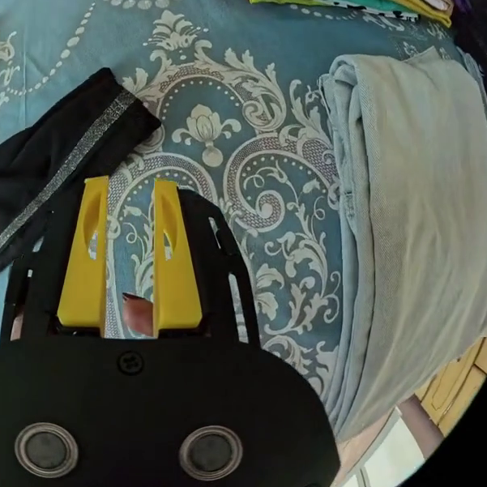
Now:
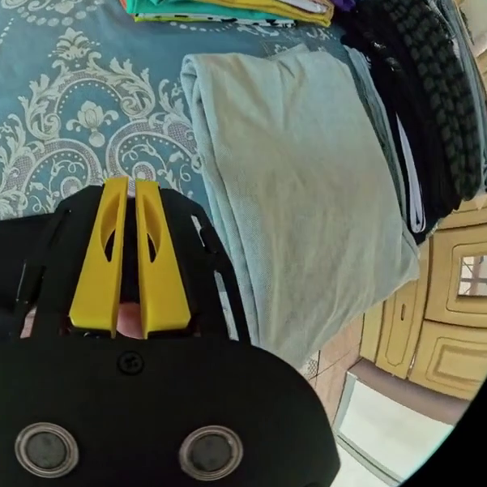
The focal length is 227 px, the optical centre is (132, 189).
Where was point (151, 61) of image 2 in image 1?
[275, 55]
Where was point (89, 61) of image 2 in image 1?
[197, 52]
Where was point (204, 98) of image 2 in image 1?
[366, 119]
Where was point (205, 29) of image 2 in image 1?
[331, 16]
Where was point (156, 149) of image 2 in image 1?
[287, 175]
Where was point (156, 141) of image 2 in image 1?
[288, 163]
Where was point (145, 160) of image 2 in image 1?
[273, 188]
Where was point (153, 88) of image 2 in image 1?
[283, 91]
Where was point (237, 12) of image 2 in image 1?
out of view
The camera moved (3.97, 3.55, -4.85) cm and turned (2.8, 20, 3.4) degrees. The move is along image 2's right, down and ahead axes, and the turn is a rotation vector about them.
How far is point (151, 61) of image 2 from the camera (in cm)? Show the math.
In image 1: (275, 55)
Lens distortion: too large to triangulate
Depth ≈ 26.2 cm
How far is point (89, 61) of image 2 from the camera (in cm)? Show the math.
In image 1: (197, 52)
Lens distortion: too large to triangulate
Depth ≈ 26.4 cm
